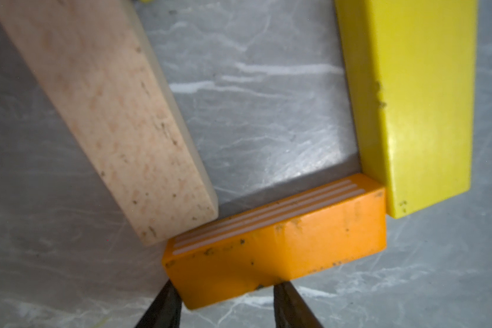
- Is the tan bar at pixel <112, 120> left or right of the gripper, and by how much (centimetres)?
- Left by 3.4 centimetres.
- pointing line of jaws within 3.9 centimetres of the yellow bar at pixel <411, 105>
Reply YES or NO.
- NO.
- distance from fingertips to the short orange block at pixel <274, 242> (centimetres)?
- 3.7 centimetres.
